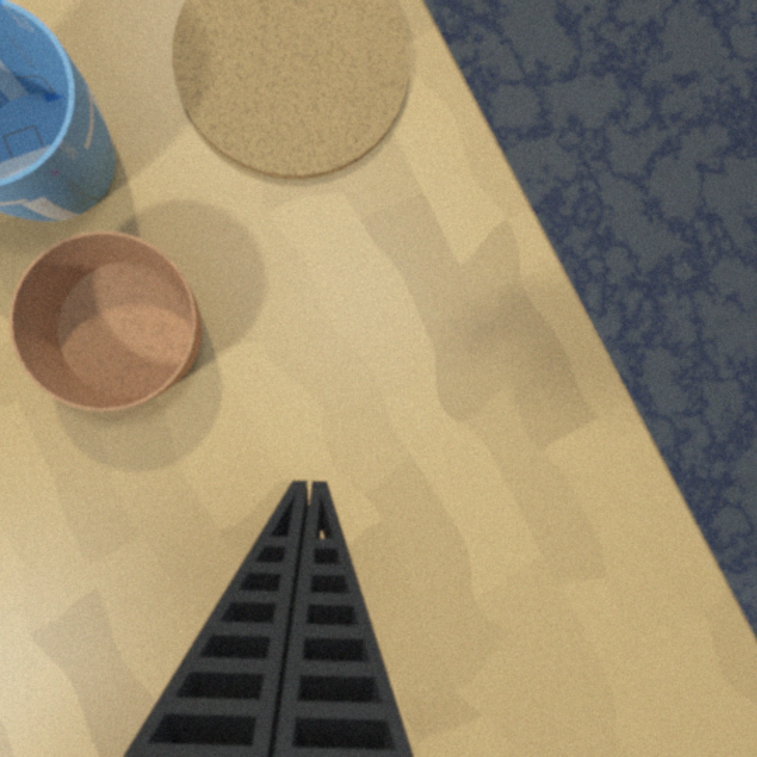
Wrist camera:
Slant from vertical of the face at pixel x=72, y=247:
6 degrees
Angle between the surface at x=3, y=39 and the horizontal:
87 degrees
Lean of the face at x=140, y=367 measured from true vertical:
90 degrees
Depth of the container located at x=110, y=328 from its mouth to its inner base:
2.4 cm
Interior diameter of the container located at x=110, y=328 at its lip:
5.4 cm
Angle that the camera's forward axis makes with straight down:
6 degrees
